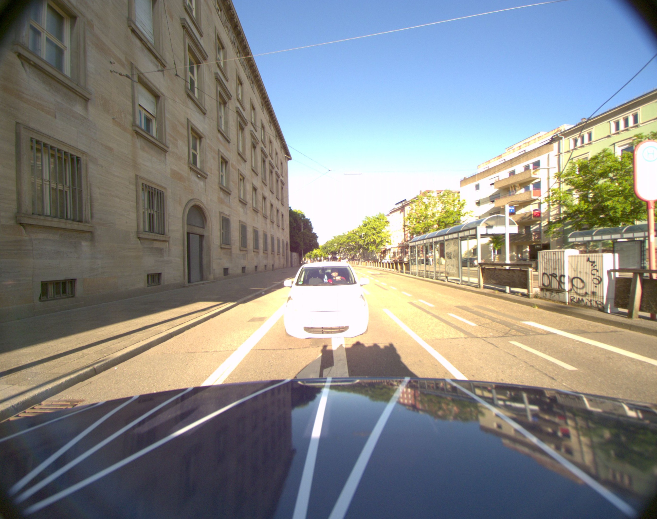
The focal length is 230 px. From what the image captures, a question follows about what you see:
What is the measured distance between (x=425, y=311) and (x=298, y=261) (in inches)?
1877

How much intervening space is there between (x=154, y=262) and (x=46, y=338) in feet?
17.9

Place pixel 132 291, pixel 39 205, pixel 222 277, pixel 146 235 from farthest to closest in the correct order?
1. pixel 222 277
2. pixel 146 235
3. pixel 132 291
4. pixel 39 205

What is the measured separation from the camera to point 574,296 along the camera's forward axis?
5793mm

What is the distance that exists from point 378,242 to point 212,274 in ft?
188

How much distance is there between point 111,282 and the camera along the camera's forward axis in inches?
308

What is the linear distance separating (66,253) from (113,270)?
4.89ft

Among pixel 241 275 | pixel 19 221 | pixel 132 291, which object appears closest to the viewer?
pixel 19 221

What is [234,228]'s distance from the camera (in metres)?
17.9

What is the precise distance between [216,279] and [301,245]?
38.0 metres

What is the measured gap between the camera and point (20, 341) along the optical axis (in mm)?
4582

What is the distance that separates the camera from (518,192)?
3283cm

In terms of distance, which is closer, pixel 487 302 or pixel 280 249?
pixel 487 302

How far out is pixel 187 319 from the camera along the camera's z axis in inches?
256

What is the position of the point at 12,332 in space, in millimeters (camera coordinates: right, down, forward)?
(-6950, 1542, 5049)

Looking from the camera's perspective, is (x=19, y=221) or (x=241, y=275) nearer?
(x=19, y=221)

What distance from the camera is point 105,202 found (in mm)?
7654

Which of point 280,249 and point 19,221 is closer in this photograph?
point 19,221

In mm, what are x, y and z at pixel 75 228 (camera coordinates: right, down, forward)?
(-7295, -970, 6619)

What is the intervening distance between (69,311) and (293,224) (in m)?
44.6

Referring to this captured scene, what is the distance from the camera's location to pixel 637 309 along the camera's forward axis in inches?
182

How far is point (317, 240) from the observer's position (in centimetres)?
7042

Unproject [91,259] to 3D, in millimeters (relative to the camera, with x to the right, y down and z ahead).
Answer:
(-7415, -88, 7165)
